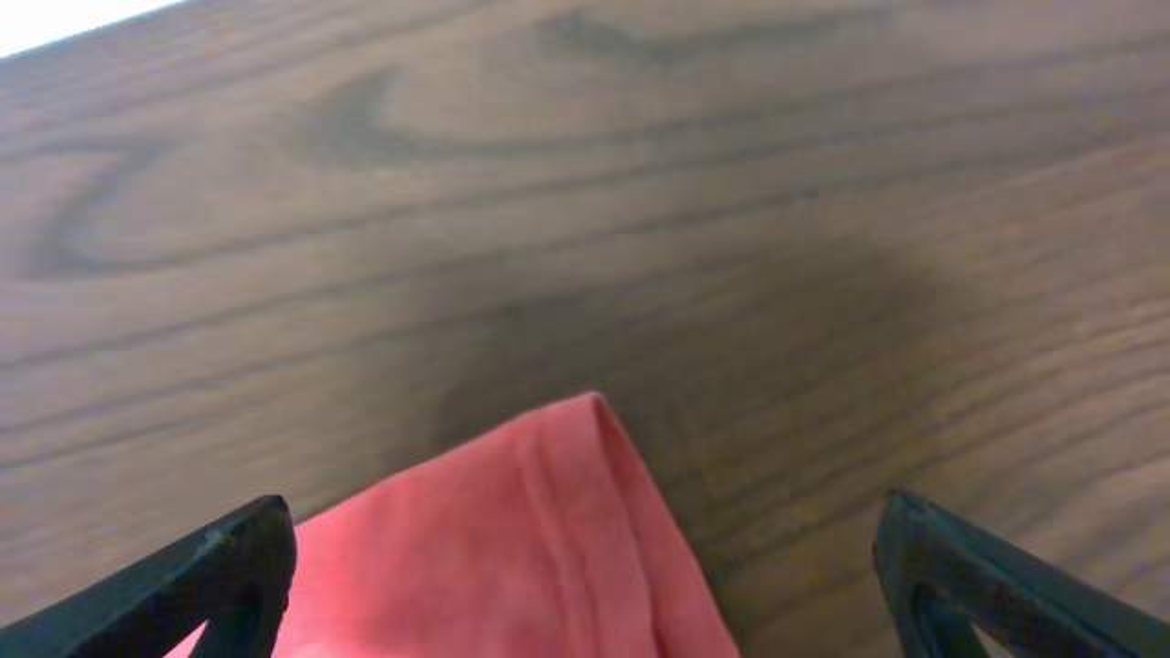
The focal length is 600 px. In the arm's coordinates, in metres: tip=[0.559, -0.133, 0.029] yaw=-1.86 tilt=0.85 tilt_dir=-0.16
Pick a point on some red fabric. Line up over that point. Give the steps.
Red fabric: pixel (505, 554)
Going straight down, the gripper lands at: (603, 554)
Error right in the picture ≈ -0.021 m
Error up in the picture ≈ 0.000 m
Picture right, in the arm's axes = (cos(yaw), sin(yaw)) = (cos(-1.86), sin(-1.86)) = (-0.285, -0.958)
Picture up, in the arm's axes = (-sin(yaw), cos(yaw)) = (0.958, -0.285)
Move = error right × picture right + error up × picture up = -0.021 × (-0.285, -0.958) + 0.000 × (0.958, -0.285) = (0.006, 0.020) m
Goal = tip + move = (0.559, -0.133) + (0.006, 0.020) = (0.565, -0.113) m
Distance to move = √(0.006² + 0.020²) = 0.021 m
Lined up before the move (within 0.02 m)? 0.021 ≥ 0.02, so no
